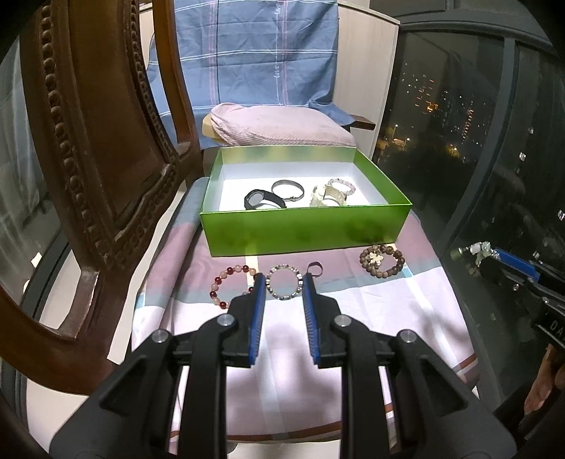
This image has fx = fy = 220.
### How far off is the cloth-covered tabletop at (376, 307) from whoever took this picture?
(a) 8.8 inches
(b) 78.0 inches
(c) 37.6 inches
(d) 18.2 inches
(a)

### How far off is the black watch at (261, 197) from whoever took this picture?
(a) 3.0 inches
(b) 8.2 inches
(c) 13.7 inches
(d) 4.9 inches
(c)

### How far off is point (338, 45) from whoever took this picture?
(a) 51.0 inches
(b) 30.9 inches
(b)

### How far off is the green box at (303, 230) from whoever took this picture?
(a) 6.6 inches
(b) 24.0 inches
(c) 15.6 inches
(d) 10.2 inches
(d)

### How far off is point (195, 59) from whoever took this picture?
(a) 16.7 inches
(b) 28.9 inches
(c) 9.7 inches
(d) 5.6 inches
(b)

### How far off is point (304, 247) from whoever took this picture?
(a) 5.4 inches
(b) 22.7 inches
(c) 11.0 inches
(c)

